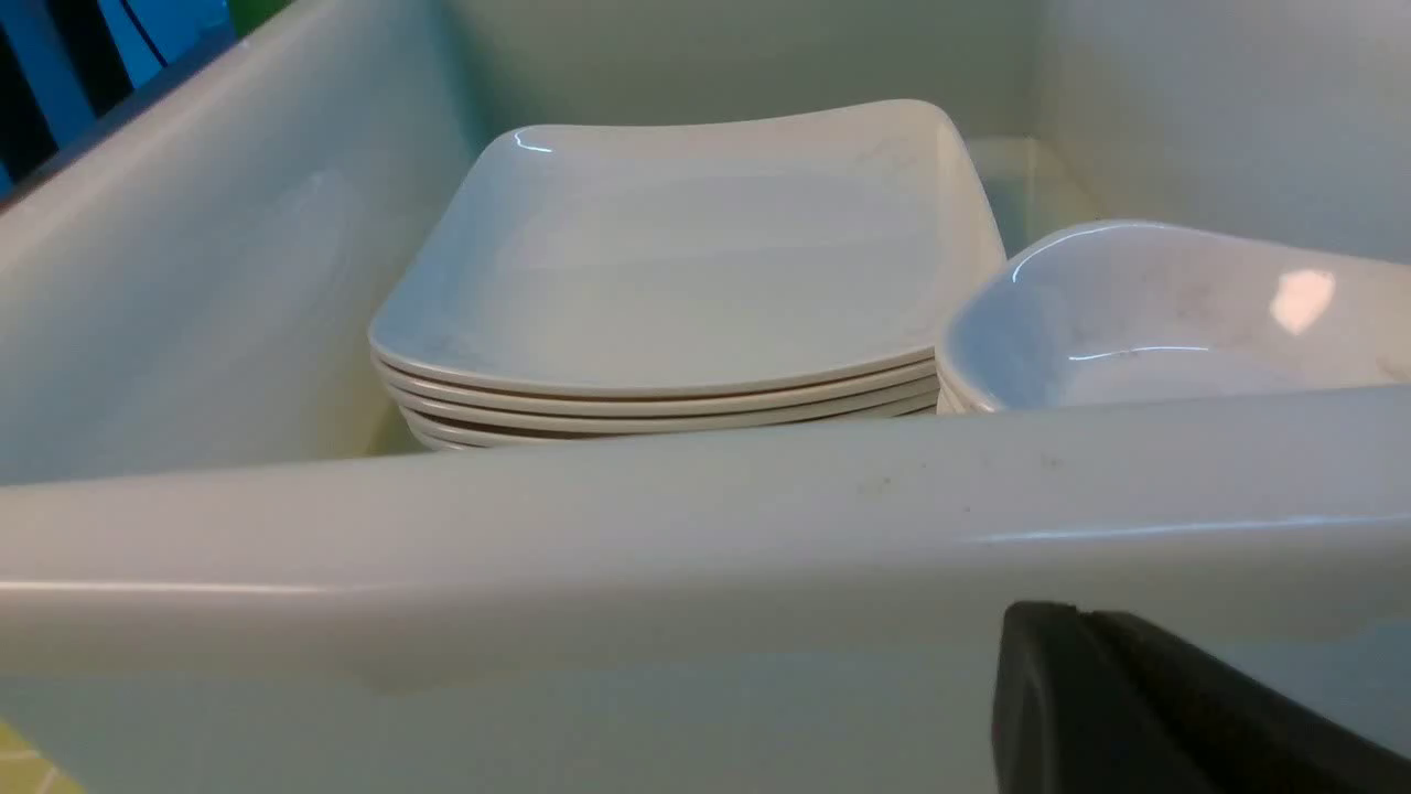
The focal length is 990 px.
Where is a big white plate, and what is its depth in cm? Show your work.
Location: (736, 257)
Edge pixels: (405, 277), (996, 233)
Span in pixels = √((996 - 405)² + (277 - 233)²) = 593 px
Physical span ≈ 23.6 cm
Depth = focal length · physical span / span in pixels = 990 · 23.6 / 593 = 39.4 cm
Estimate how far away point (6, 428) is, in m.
0.228
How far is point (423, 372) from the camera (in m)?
0.335
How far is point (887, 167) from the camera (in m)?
0.459
